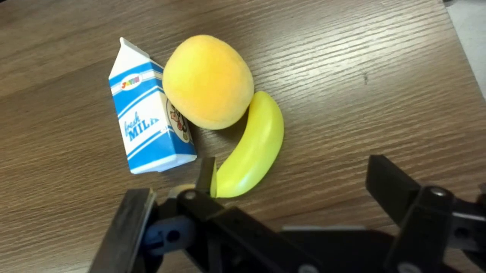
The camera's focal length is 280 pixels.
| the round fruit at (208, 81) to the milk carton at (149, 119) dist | 5.6 cm |
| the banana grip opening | 3.0 cm |
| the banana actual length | 8.1 cm |
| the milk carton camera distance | 20.3 cm |
